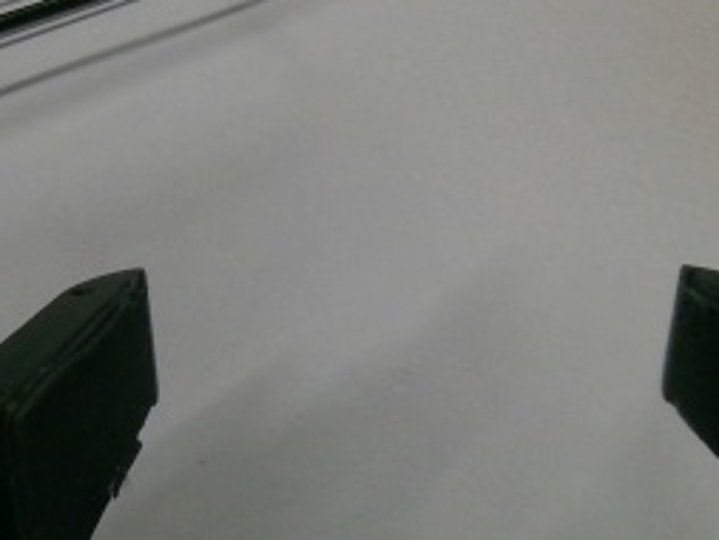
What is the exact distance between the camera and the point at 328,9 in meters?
0.205

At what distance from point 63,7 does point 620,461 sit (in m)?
0.203

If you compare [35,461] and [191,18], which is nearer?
[35,461]

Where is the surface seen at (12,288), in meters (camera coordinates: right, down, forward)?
(-0.079, 0.004, 0.138)

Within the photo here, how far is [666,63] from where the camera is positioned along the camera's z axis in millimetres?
209

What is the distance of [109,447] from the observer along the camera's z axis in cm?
7.4

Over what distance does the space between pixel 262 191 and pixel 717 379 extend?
4.44 inches

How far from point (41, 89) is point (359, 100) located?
0.091 m

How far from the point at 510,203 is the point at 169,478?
109 mm

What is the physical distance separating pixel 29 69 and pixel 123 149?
0.143 feet

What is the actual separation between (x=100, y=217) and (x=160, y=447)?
61 mm

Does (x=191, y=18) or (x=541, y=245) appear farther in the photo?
(x=191, y=18)

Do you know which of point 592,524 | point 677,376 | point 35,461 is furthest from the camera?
point 592,524

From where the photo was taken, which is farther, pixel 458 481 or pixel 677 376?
pixel 458 481

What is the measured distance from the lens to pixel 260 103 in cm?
17.8

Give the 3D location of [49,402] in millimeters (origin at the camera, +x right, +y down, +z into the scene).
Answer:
(-31, 13, 61)

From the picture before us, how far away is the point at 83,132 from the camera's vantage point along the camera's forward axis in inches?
6.50

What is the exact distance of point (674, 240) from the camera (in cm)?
16.7

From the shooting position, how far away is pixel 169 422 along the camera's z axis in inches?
4.94

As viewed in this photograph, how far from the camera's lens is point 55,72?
0.176 m

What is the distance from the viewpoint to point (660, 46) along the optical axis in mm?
214

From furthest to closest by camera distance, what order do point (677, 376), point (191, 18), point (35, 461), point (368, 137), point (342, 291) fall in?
point (191, 18)
point (368, 137)
point (342, 291)
point (677, 376)
point (35, 461)

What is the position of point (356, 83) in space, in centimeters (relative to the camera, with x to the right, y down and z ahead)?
(-0.1, -5.7, 18.7)
